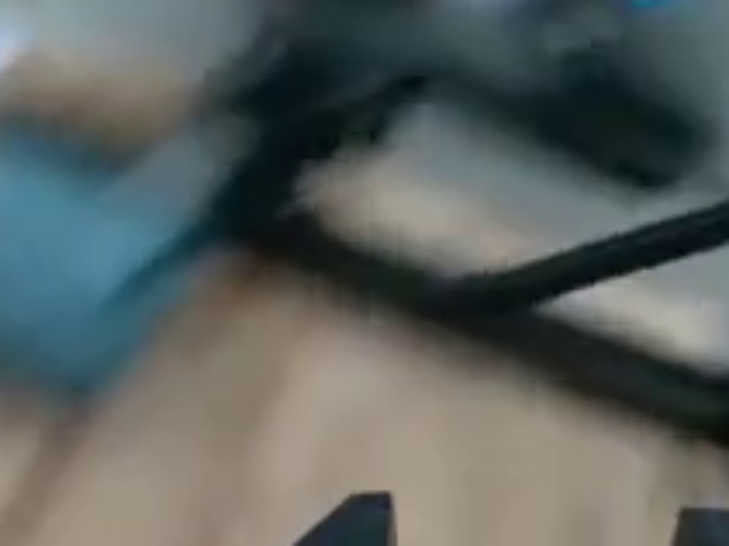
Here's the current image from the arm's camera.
Which one is less deep in the scene, pixel (461, 326) or pixel (153, 202)? Return JSON.

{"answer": "pixel (153, 202)"}

Can you tell how far pixel (167, 215) is from the camera (centimetres)? Return JSON.

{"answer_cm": 62.1}

Pixel (395, 29) and pixel (43, 202): which of them is farther from the lens? Return JSON.

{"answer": "pixel (395, 29)"}

Give me the depth of pixel (81, 81). Give it in centimetres. Return JSON.

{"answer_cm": 68.6}

What's the depth to pixel (685, 326) (centimetres)? Return JSON.

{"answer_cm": 83.3}

Please determine how far apart pixel (461, 326) and pixel (685, 326) are. Give it in centimetres. Return JSON.

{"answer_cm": 19.3}

How much distance lies between pixel (81, 81) and pixel (153, 202), point to point (centimetres)? Return JSON.

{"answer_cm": 11.0}

